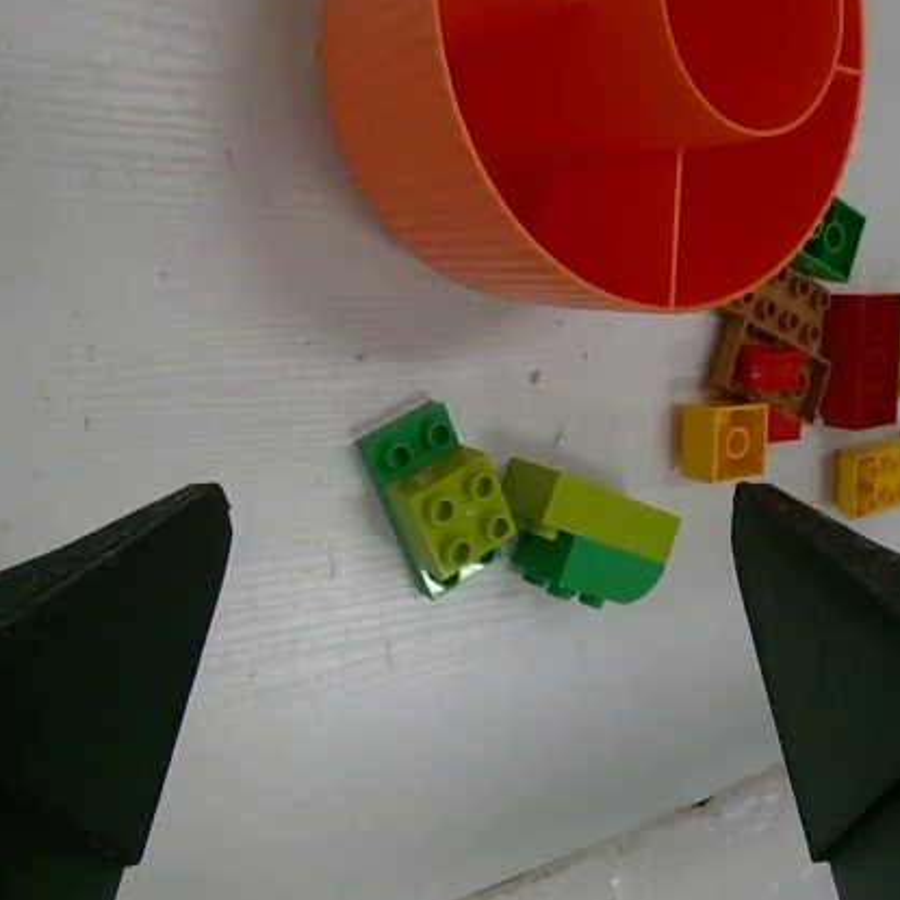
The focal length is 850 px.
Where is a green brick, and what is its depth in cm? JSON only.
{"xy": [827, 256], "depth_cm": 37.8}
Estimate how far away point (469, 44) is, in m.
0.244
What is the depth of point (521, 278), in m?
0.227
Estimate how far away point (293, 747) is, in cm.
28.8
